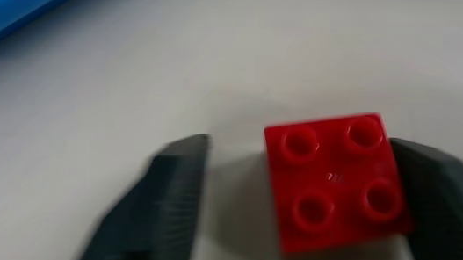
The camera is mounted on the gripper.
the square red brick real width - 32 mm
